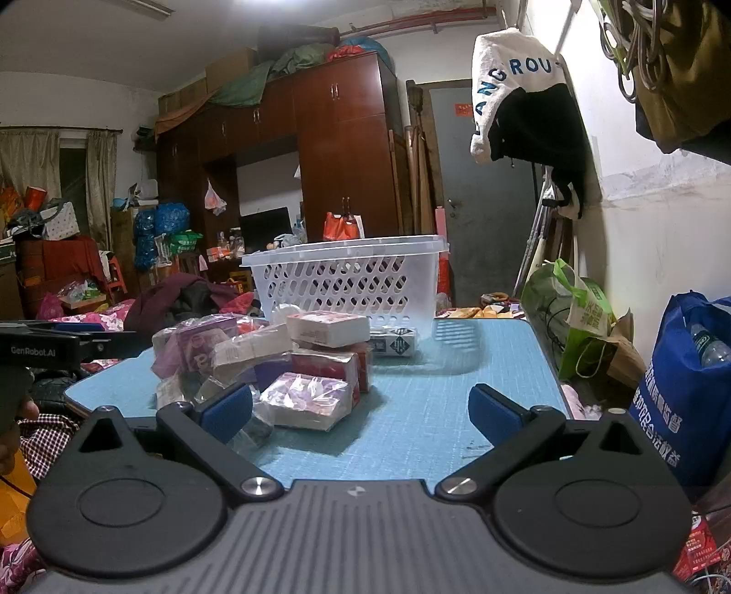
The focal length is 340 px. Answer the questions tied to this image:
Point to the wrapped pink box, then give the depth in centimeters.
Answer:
(307,400), 25.3 centimeters

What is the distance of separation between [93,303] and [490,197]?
3.456 m

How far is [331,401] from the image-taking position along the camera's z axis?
25.3 centimetres

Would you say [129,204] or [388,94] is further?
[129,204]

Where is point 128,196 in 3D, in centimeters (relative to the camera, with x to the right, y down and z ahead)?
(-269.8, -127.3, 310.7)

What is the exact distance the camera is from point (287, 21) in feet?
7.950

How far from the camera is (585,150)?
0.985 meters

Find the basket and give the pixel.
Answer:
[347, 274]

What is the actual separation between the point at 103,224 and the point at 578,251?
423.6 centimetres

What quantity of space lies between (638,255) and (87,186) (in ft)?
14.572

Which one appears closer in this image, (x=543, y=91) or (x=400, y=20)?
(x=543, y=91)

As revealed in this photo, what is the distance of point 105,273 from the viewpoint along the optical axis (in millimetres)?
2813

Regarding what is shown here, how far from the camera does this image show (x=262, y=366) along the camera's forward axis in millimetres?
287

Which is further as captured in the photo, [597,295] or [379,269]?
[597,295]

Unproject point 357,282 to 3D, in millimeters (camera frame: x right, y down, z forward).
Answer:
(-7, -30, 415)

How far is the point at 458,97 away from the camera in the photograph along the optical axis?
232.8 centimetres

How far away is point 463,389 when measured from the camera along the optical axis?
0.311 metres

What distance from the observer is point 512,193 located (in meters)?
2.428

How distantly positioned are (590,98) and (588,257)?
0.646 meters
